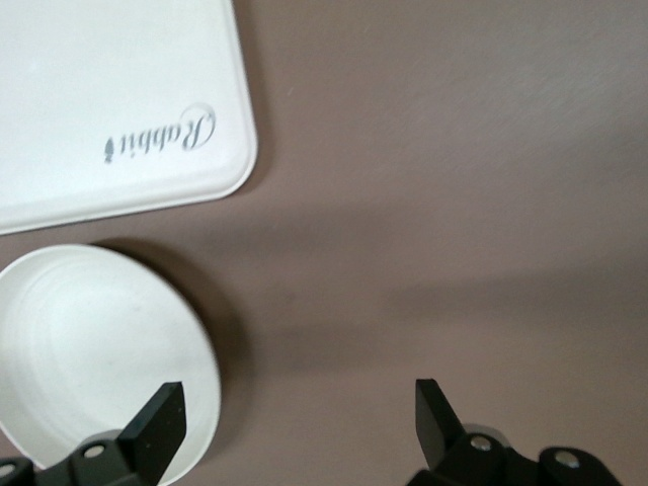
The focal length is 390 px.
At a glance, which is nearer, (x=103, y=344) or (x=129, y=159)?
(x=129, y=159)

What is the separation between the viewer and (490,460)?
0.317ft

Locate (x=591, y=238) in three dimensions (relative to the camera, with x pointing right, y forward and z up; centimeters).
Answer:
(16.1, 23.5, 0.4)

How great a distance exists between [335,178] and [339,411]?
0.551 ft

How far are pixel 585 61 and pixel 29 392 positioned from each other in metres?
0.466

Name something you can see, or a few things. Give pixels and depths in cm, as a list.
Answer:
- plate (92, 345): 31.2 cm

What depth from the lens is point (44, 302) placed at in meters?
0.307

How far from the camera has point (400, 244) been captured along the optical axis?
0.255 m

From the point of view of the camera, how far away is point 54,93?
0.274 m

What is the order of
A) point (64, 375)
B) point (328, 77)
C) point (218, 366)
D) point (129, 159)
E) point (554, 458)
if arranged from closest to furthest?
point (554, 458) < point (328, 77) < point (129, 159) < point (218, 366) < point (64, 375)

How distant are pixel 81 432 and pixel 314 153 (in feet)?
0.994

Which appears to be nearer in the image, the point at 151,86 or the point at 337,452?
the point at 151,86

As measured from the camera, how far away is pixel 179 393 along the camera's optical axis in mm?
145

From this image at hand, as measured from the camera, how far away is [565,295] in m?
0.244

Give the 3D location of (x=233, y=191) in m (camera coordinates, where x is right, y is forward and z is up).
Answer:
(-0.064, 0.267, 0.036)

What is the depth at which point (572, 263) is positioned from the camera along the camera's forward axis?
240 millimetres

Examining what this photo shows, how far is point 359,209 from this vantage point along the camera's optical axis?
25.5 cm

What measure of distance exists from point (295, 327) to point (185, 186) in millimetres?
125
